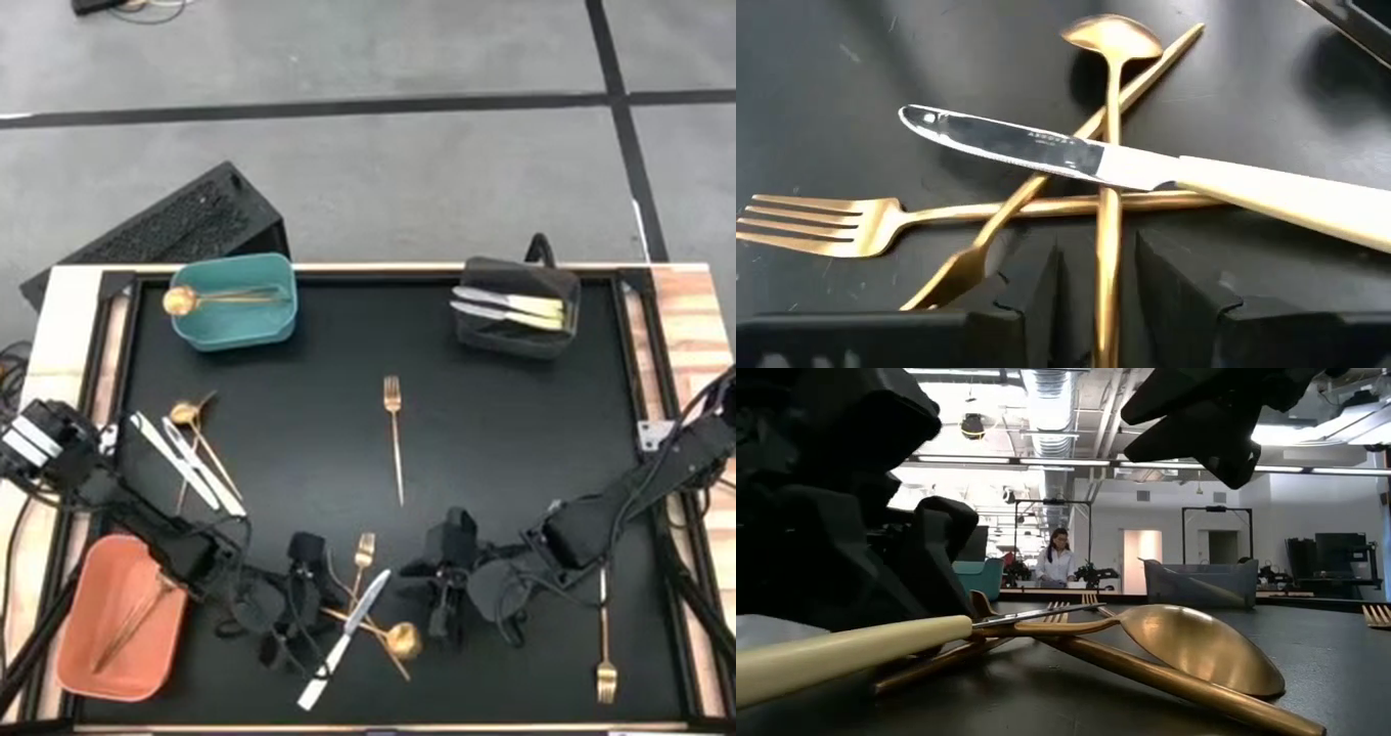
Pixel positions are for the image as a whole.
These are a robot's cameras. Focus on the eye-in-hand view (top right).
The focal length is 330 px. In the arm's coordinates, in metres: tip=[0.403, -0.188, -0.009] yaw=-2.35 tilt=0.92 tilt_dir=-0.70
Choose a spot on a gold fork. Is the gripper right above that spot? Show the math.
Gold fork: pixel (828, 220)
Going straight down, the gripper lands at: (1097, 244)
Error right in the image ≈ -0.094 m
Error up in the image ≈ 0.010 m
Image right, in the arm's axes = (cos(yaw), sin(yaw)) = (cos(-2.35), sin(-2.35)) = (-0.703, -0.711)
Image up, in the arm's axes = (-sin(yaw), cos(yaw)) = (0.711, -0.703)
Move = error right × image right + error up × image up = -0.094 × (-0.703, -0.711) + 0.010 × (0.711, -0.703) = (0.073, 0.060) m
Goal = tip + move = (0.403, -0.188) + (0.073, 0.060) = (0.476, -0.128) m
Distance to move = √(0.073² + 0.060²) = 0.094 m
Lined up (within 0.02 m)? 0.094 ≥ 0.02, so no
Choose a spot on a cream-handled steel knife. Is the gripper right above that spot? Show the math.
Cream-handled steel knife: pixel (1146, 169)
Going straight down, the gripper lands at: (1097, 244)
Error right in the image ≈ 0.016 m
Error up in the image ≈ 0.013 m
Image right, in the arm's axes = (cos(yaw), sin(yaw)) = (cos(-2.35), sin(-2.35)) = (-0.703, -0.711)
Image up, in the arm's axes = (-sin(yaw), cos(yaw)) = (0.711, -0.703)
Move = error right × image right + error up × image up = 0.016 × (-0.703, -0.711) + 0.013 × (0.711, -0.703) = (-0.002, -0.021) m
Goal = tip + move = (0.403, -0.188) + (-0.002, -0.021) = (0.401, -0.209) m
Distance to move = √((-0.002)² + (-0.021)²) = 0.021 m
Lined up (within 0.02 m)? 0.021 ≥ 0.02, so no
